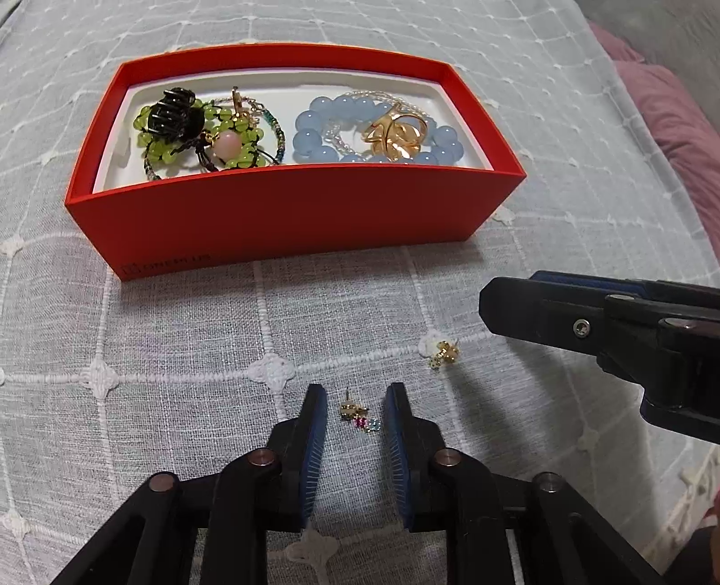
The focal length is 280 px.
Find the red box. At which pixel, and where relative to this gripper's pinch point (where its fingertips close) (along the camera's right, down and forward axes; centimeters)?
(288, 221), offset (-2.7, -6.5, -1.2)

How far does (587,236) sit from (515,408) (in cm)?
15.9

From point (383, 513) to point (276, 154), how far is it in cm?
14.6

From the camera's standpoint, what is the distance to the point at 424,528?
0.064 m

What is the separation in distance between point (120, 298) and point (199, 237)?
0.048 meters

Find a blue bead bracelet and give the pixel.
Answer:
(311,134)

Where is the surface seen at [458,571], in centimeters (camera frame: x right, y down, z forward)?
(1.8, 5.0, 4.4)

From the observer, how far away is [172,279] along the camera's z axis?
0.411 feet

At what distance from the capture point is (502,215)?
0.613ft

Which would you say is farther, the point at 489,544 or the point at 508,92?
the point at 508,92

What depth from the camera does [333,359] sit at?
0.423ft

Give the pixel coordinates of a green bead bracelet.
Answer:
[157, 152]

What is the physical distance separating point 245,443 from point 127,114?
0.150 m

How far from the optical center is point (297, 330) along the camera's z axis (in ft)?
0.427

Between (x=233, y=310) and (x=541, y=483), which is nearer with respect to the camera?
(x=541, y=483)

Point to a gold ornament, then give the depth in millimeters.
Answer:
[396, 133], 132 millimeters

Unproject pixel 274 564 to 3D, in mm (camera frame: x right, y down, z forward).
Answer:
(-31, 94, 88)

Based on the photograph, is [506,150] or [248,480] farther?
[506,150]

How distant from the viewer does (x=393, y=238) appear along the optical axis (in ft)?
0.501

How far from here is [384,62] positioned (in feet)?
0.476

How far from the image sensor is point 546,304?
8.7 cm
